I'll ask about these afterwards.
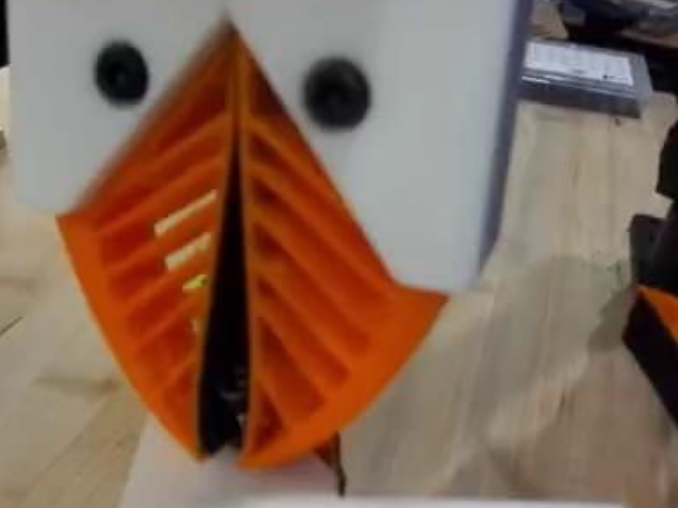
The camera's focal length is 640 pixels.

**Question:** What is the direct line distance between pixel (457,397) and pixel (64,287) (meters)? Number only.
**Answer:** 0.268

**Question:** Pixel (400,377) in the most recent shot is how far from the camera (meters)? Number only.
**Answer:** 0.392

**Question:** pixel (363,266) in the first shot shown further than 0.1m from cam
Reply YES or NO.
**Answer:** YES

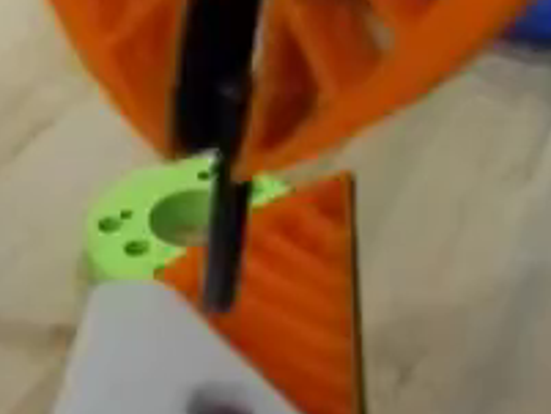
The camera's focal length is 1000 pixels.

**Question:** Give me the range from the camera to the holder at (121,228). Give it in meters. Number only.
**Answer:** 0.406

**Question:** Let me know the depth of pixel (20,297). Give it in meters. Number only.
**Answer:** 0.405

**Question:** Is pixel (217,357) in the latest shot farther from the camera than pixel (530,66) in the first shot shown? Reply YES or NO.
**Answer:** NO

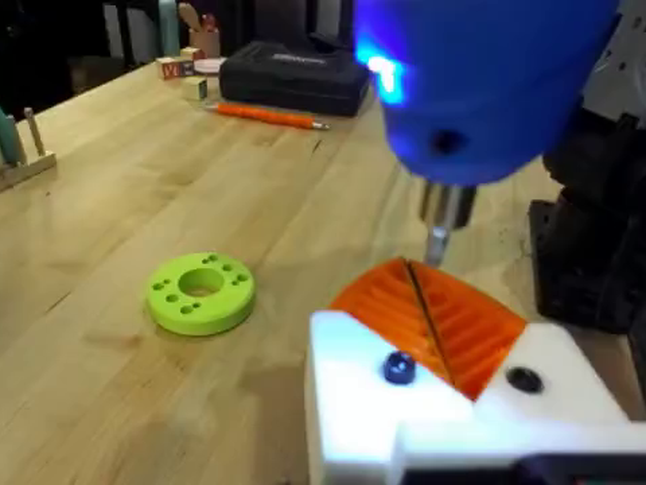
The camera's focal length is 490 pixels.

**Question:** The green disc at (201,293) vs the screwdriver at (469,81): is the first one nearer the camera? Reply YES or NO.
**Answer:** NO

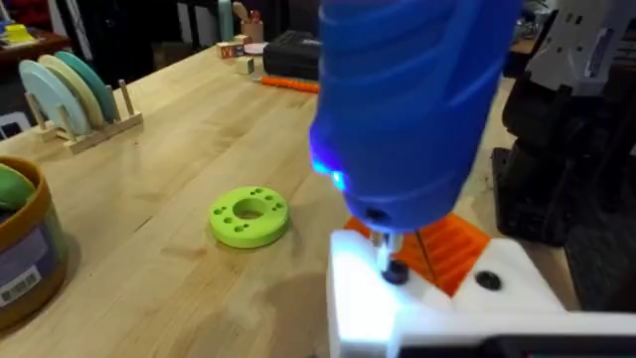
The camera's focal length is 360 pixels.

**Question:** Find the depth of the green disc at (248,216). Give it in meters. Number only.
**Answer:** 0.416

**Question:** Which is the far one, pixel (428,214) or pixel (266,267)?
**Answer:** pixel (266,267)

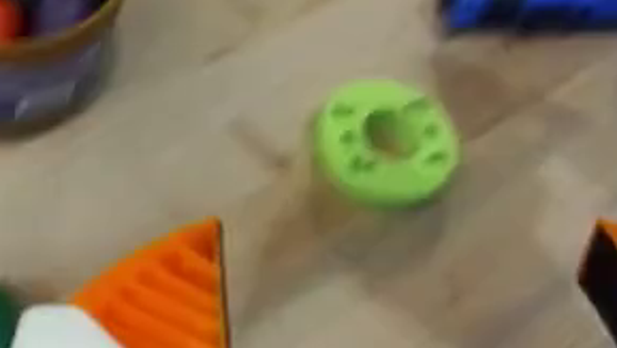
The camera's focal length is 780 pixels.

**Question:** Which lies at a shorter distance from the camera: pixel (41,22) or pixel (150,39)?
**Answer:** pixel (41,22)

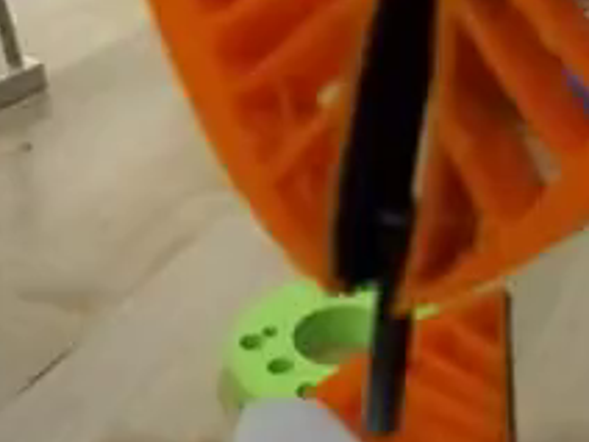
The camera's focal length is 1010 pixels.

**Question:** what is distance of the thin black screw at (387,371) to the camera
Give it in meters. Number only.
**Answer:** 0.112

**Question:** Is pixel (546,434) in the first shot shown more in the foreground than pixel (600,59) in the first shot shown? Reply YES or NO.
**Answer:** YES

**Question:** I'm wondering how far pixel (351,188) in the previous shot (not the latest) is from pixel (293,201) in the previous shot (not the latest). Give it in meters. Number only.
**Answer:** 0.035

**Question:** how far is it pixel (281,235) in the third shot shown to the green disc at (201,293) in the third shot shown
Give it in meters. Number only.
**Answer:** 0.119

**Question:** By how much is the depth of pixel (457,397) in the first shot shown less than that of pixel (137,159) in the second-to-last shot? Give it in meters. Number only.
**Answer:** 0.064

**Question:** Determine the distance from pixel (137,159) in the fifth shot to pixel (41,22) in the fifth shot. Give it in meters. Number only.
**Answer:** 0.092

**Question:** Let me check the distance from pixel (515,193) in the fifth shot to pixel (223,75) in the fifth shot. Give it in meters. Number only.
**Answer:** 0.203

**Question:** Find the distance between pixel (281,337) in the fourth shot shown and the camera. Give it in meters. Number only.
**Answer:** 0.302

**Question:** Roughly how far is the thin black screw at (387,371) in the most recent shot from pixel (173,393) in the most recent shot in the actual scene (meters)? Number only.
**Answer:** 0.315

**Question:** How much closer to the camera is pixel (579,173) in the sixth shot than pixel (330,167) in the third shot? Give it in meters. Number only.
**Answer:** 0.511

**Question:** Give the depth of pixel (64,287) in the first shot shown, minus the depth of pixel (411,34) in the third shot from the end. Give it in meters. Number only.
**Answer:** 0.334

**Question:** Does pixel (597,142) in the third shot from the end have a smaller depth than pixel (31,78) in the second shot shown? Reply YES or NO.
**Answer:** YES

